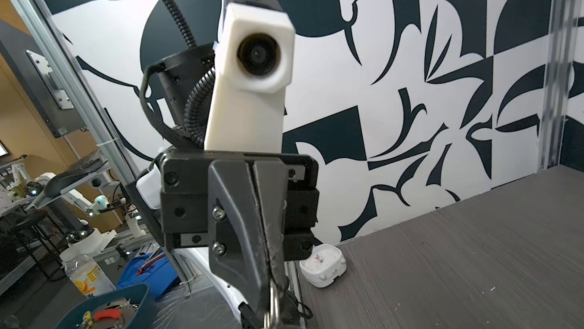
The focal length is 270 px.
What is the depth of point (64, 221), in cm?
105.4
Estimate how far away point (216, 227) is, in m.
0.155
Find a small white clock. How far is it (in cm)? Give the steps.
Position in the image: (323, 264)
Edge pixels: (307, 281), (339, 249)
Size in pixels = sqrt((339 - 307)**2 + (281 - 249)**2) = 45 px
True size ~ 9.7 cm
Depth = focal length * true size / size in pixels = 270 * 9.7 / 45 = 58.2 cm
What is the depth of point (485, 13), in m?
0.594
